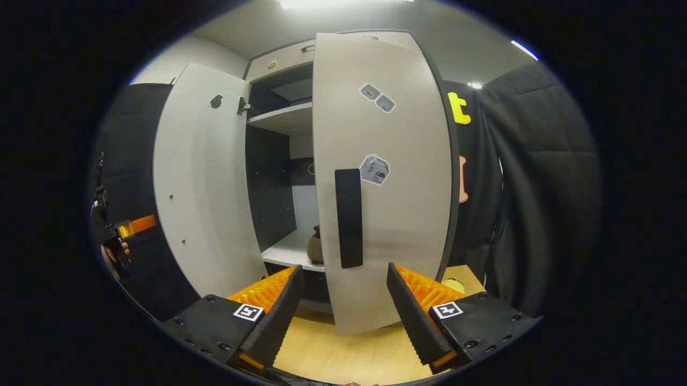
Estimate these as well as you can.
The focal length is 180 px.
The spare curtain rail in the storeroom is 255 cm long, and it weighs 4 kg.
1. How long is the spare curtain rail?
The spare curtain rail is 255 cm long.
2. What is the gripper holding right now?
Nothing
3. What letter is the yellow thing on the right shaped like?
A lowercase t
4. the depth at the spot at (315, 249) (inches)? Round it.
16 inches or so.
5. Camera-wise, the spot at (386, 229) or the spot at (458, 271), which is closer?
The spot at (386, 229), by the look of it.
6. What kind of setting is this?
It is an indoor space with a tall, light-coloured cabinet and black curtains around it.
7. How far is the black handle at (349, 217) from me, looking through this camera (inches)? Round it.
Its depth is about 10 inches.
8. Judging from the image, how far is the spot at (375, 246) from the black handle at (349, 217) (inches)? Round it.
Roughly 3 inches in a straight line.
